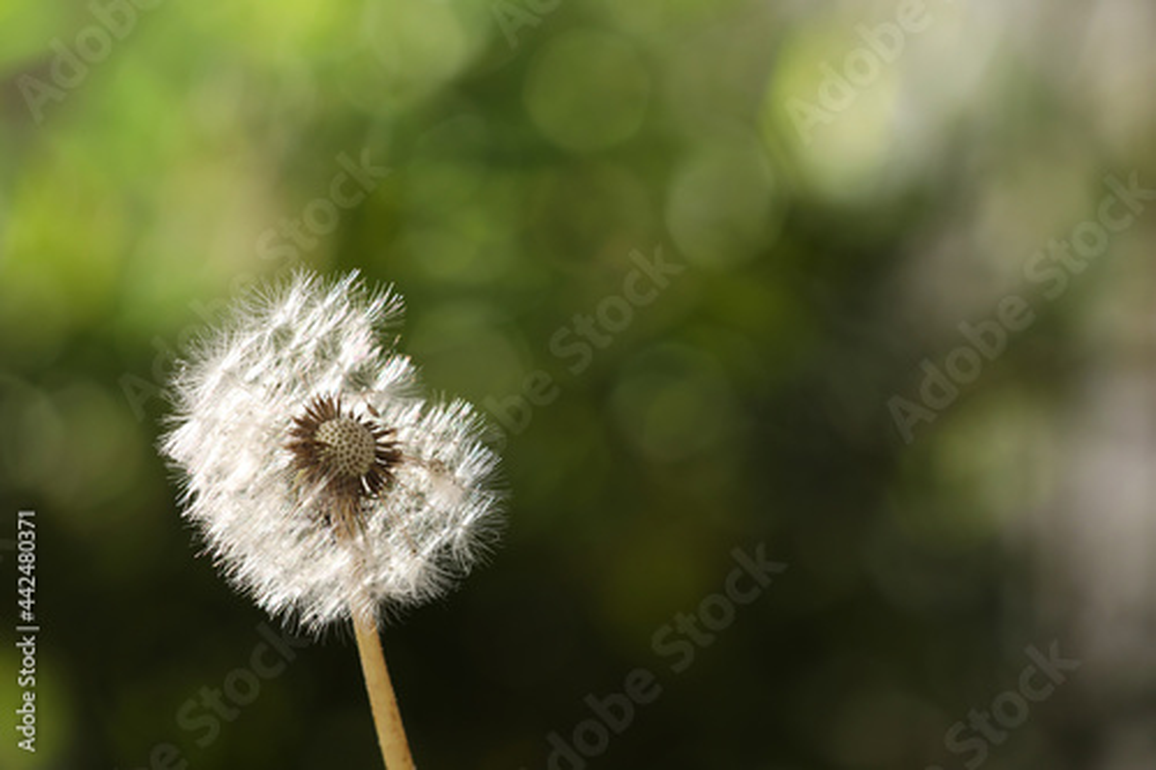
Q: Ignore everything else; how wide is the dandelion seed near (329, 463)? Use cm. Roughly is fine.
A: about 4 cm
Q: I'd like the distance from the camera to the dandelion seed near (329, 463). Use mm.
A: about 227 mm
